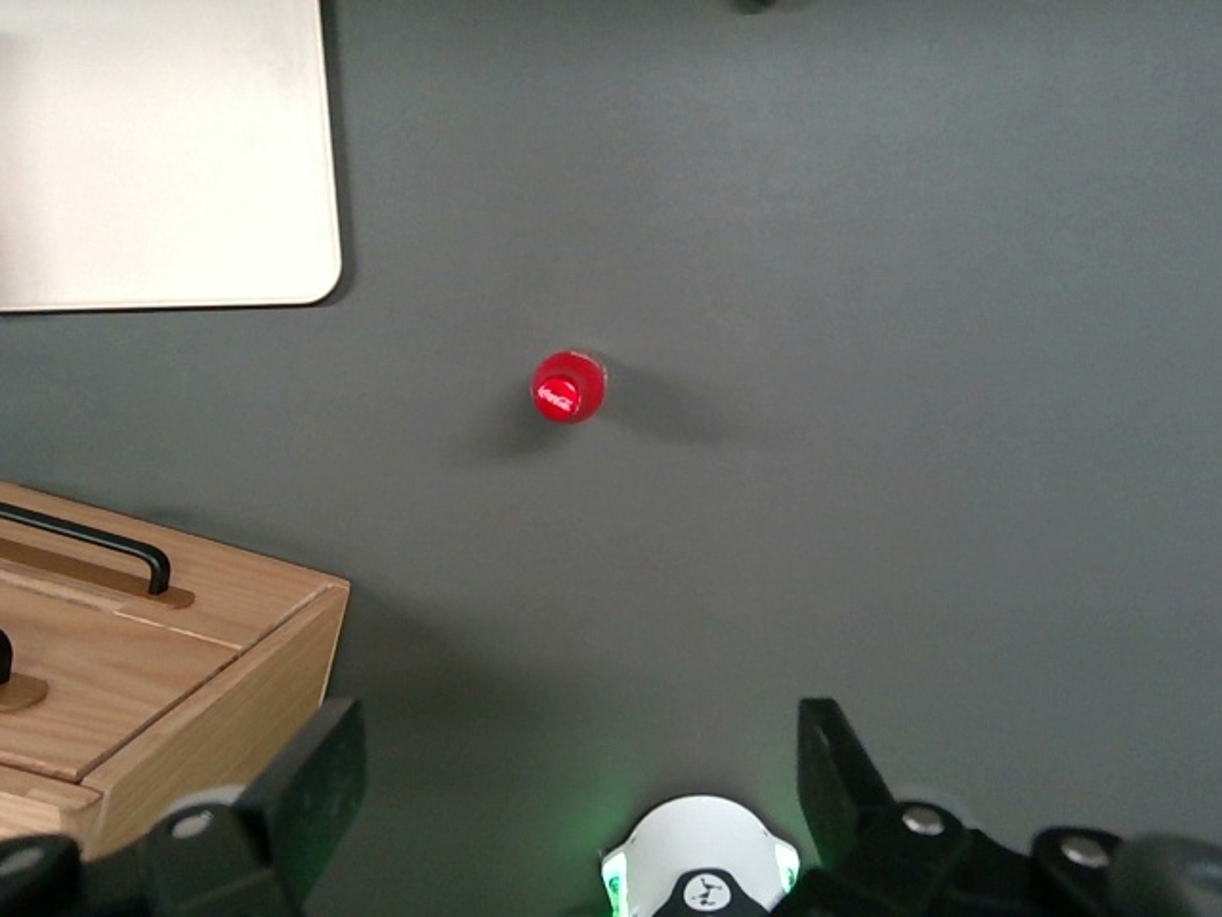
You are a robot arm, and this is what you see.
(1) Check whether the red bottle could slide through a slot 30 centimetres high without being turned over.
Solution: yes
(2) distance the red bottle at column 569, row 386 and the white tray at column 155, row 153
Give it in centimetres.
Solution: 41.8 centimetres
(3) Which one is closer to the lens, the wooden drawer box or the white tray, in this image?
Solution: the wooden drawer box
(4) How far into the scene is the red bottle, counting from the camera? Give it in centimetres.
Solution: 46.7 centimetres
